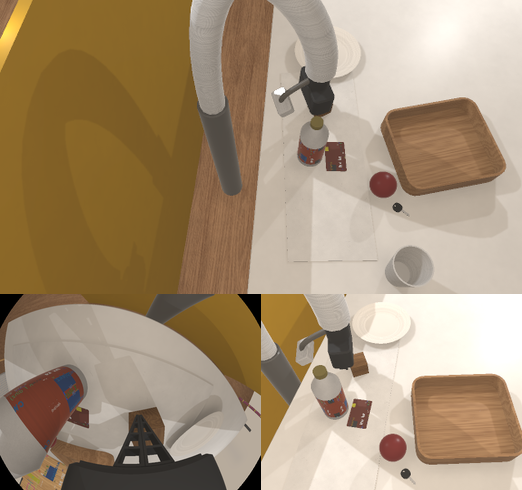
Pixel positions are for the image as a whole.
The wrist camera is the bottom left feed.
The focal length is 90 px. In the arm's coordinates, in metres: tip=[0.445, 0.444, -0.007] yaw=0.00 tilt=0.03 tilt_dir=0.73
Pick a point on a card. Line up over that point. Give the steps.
Card: at (80, 417)
Spot straight below the gripper: (137, 404)
Offset right in the image ≈ -0.113 m
Offset up in the image ≈ -0.031 m
Image right, in the arm's axes = (cos(yaw), sin(yaw)) = (cos(0.00), sin(0.00)) = (1.000, 0.000)
Image up, in the arm's axes = (-sin(yaw), cos(yaw)) = (0.000, 1.000)
Move = offset right × image right + offset up × image up = -0.113 × (1.000, 0.000) + (-0.031) × (0.000, 1.000) = (-0.113, -0.031) m
Target = tip + move = (0.445, 0.444) + (-0.113, -0.031) = (0.332, 0.413) m
Length of the move = √((-0.113)² + (-0.031)²) = 0.117 m
Already lined up (within 0.02 m)? 0.117 ≥ 0.02, so no
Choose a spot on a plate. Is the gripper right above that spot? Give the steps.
Plate: at (197, 435)
Spot straight below the gripper: (137, 404)
Offset right in the image ≈ 0.192 m
Offset up in the image ≈ -0.124 m
Image right, in the arm's axes = (cos(yaw), sin(yaw)) = (cos(0.00), sin(0.00)) = (1.000, 0.000)
Image up, in the arm's axes = (-sin(yaw), cos(yaw)) = (0.000, 1.000)
Move = offset right × image right + offset up × image up = 0.192 × (1.000, 0.000) + (-0.124) × (0.000, 1.000) = (0.192, -0.124) m
Target = tip + move = (0.445, 0.444) + (0.192, -0.124) = (0.637, 0.320) m
Length of the move = √(0.192² + (-0.124)²) = 0.229 m
Lined up (within 0.02 m)? 0.229 ≥ 0.02, so no
